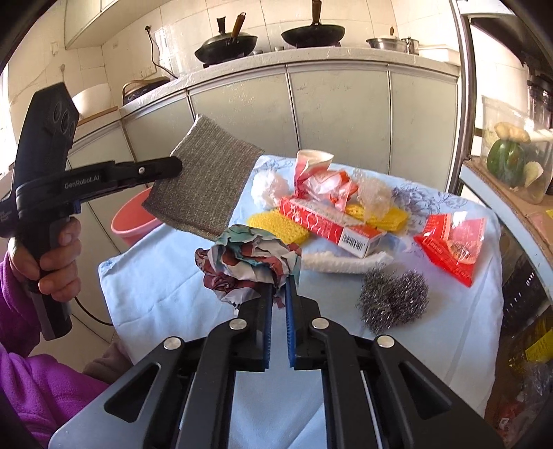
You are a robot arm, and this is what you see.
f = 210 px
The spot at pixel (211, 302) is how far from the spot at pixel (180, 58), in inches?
59.9 in.
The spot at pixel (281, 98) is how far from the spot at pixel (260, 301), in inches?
31.0 in.
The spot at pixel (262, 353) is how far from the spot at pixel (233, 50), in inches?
43.2 in.
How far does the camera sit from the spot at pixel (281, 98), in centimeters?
69.3 cm.
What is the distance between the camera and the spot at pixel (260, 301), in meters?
0.098 m.
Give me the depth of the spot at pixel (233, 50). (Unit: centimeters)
71.4 cm.
